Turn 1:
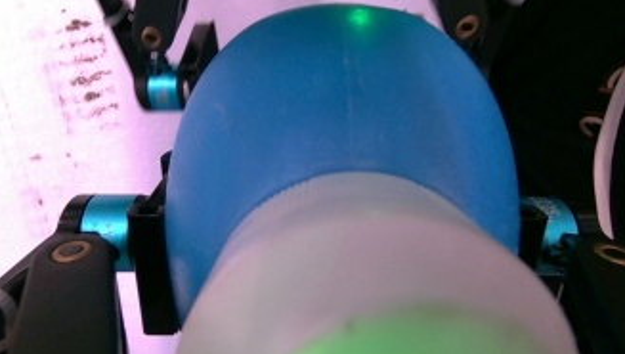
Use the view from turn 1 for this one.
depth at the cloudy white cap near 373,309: 0.057 m
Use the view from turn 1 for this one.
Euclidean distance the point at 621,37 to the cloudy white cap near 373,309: 0.380 m
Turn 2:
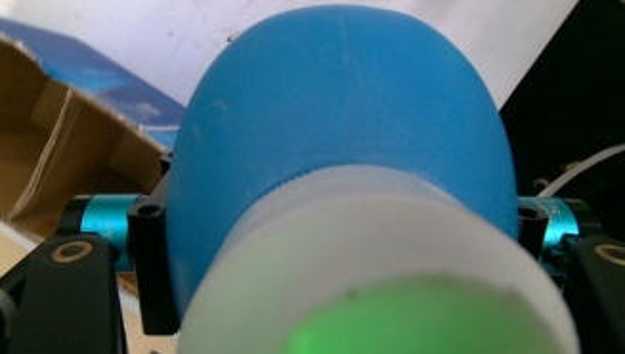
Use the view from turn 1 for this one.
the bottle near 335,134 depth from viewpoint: 0.085 m
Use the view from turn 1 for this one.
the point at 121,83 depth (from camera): 0.257 m
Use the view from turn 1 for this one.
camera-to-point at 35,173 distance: 0.269 m
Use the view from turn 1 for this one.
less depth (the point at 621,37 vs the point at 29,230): the point at 29,230
